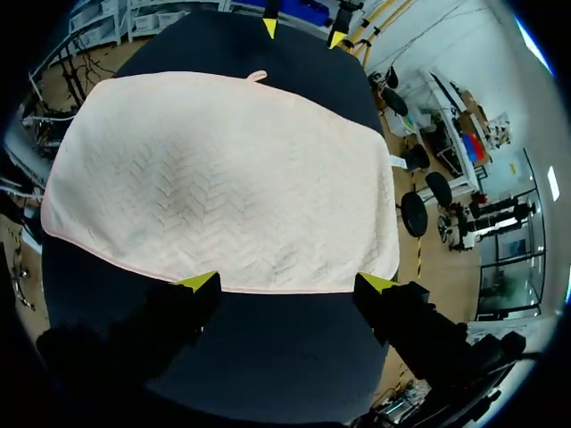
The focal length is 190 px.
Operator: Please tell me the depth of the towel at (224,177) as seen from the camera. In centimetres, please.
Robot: The depth is 25 cm.
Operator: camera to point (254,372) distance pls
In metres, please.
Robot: Point (254,372) sits about 0.19 m away.
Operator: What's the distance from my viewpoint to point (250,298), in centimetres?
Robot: The camera is 22 cm from point (250,298).
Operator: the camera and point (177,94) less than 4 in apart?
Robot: No.
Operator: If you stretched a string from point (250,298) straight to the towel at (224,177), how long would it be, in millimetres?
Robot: ~167 mm
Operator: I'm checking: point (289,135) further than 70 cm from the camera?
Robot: No.
